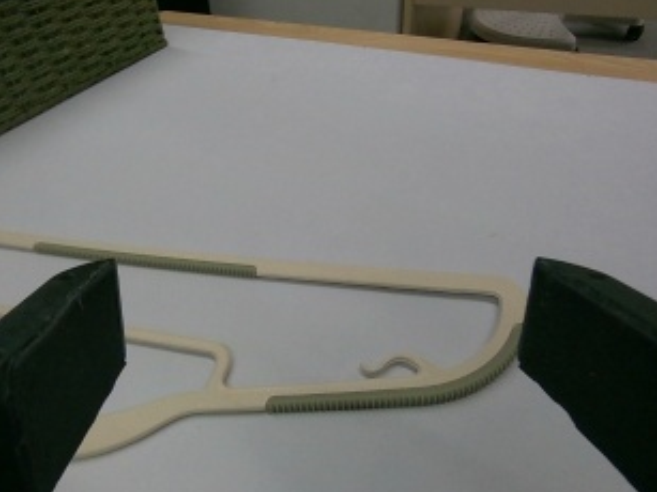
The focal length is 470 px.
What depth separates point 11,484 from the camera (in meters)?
0.060

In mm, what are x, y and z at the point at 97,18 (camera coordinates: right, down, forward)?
(-228, -225, 437)

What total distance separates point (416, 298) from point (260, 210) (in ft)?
0.373

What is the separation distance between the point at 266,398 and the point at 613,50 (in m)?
2.065

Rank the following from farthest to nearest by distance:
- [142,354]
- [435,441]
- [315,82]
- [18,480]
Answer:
[315,82]
[142,354]
[435,441]
[18,480]

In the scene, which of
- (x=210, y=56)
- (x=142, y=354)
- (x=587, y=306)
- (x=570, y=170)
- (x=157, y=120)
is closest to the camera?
(x=587, y=306)

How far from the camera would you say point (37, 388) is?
0.063 meters

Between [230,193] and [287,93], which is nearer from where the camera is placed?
[230,193]

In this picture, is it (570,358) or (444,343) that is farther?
(444,343)

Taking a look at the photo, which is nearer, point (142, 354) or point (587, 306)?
point (587, 306)

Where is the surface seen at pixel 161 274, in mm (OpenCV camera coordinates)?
(-94, 16, 254)

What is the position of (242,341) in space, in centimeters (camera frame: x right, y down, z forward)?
(-4.1, 4.6, 21.9)

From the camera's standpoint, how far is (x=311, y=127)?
0.365 meters

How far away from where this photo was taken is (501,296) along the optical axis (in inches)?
9.12

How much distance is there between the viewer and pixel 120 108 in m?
0.413

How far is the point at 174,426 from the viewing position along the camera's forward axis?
18.9cm

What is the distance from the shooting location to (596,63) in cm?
45.4

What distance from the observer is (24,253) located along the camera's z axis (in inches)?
10.74

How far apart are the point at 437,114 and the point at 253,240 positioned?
7.33 inches

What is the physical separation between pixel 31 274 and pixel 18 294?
0.050ft

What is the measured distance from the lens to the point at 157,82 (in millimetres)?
451

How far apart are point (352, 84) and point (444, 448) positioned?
0.321 metres

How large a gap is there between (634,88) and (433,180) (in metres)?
0.192
